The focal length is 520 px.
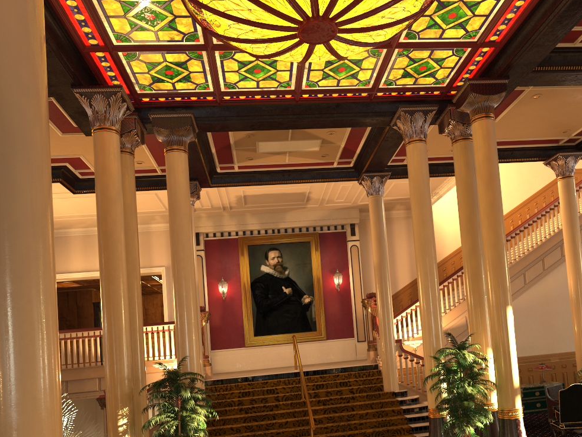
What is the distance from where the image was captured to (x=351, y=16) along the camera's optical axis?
6059mm

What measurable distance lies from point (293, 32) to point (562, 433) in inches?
290

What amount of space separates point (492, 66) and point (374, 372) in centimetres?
693

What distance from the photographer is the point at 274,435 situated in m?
9.62

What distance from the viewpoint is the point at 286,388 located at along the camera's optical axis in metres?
11.2

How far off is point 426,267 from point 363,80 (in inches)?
123

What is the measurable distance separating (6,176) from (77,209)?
12.8 metres

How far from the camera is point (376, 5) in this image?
599 centimetres

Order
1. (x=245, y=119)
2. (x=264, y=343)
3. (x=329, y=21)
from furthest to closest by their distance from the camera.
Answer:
(x=264, y=343), (x=245, y=119), (x=329, y=21)

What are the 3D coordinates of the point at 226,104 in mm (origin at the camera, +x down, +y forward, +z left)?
(-1802, 8940, 1048)

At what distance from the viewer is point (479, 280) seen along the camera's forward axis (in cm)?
829

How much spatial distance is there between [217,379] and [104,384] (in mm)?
2632

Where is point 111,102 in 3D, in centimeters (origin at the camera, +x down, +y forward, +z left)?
(-153, 773, 248)

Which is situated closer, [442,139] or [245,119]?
[245,119]

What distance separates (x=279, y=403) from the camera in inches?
418

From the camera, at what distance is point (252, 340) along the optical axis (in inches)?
618

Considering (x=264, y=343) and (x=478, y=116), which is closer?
(x=478, y=116)

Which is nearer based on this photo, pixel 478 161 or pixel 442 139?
pixel 478 161

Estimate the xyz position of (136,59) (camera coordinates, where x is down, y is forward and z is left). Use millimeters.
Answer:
(-2087, 7678, 2094)

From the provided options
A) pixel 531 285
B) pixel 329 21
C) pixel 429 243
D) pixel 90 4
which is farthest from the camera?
pixel 531 285

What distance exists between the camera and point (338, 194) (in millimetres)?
14810

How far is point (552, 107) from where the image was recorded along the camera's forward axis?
993 cm

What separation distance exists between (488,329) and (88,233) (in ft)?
41.8
